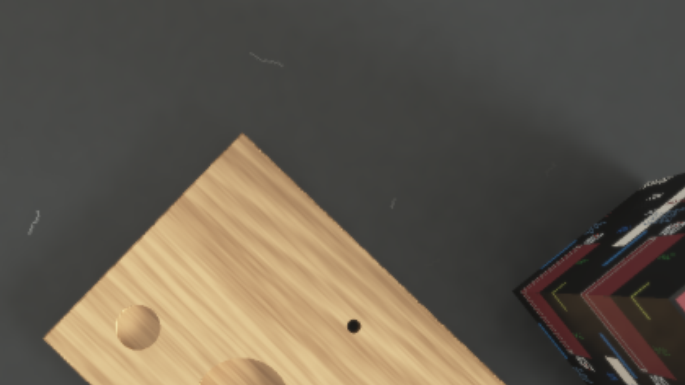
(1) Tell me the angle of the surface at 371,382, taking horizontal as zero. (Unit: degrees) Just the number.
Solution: 0
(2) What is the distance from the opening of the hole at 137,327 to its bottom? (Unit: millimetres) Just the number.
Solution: 4
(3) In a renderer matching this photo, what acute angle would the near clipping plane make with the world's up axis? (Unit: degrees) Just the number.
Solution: 85
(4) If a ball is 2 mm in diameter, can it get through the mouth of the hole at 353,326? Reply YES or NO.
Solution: YES
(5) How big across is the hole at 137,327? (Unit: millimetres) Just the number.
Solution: 14
